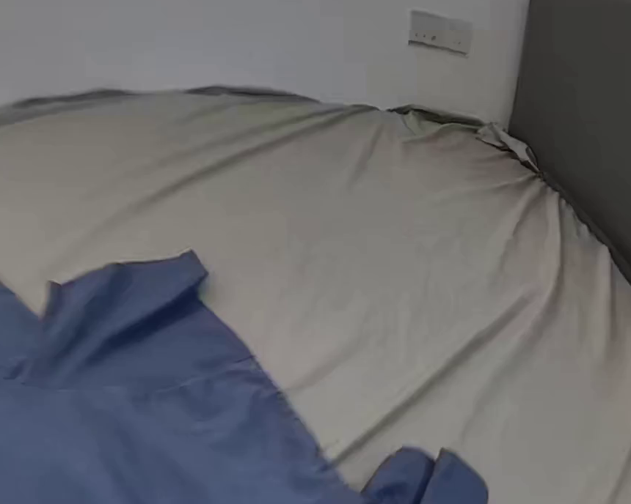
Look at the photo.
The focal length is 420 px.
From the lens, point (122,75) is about 111.3 cm away.
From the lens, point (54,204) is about 52.7 cm away.
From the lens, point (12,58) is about 101.7 cm away.
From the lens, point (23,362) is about 29.0 cm away.
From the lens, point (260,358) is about 34.8 cm away.
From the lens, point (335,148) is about 81.7 cm away.
